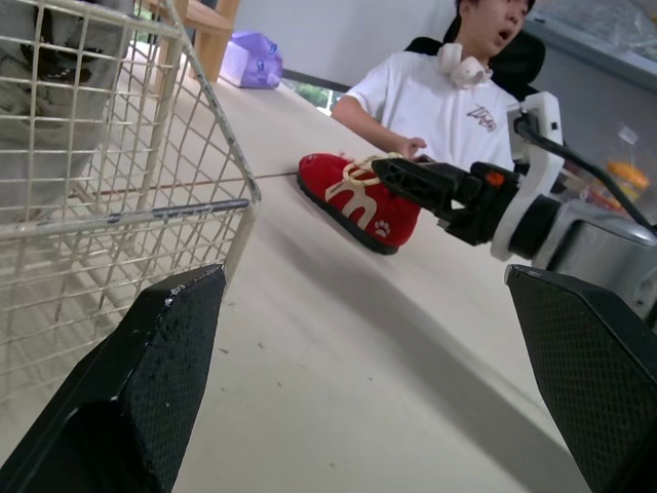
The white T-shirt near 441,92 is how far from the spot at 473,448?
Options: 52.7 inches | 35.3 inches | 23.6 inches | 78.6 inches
35.3 inches
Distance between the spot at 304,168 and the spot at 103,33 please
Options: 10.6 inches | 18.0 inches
10.6 inches
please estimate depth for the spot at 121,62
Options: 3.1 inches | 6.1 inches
6.1 inches
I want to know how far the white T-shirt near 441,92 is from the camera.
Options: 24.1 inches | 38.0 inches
38.0 inches
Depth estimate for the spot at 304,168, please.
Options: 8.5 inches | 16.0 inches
16.0 inches
